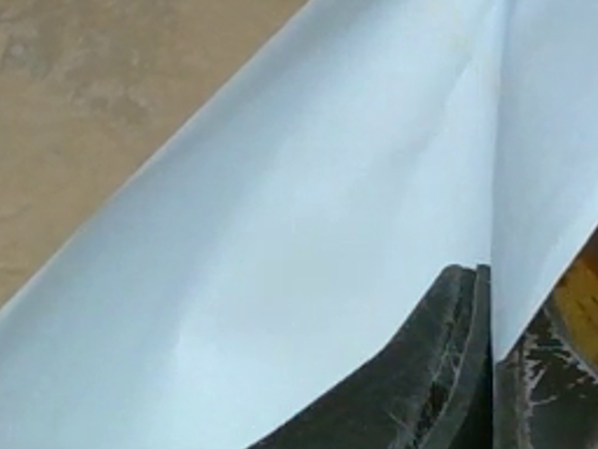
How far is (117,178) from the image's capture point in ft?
1.348

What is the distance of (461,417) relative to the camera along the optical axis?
8.9 centimetres

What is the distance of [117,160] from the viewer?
16.28 inches

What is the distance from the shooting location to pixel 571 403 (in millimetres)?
91

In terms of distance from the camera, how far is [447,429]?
8.6 cm

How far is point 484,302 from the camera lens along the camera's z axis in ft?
0.406
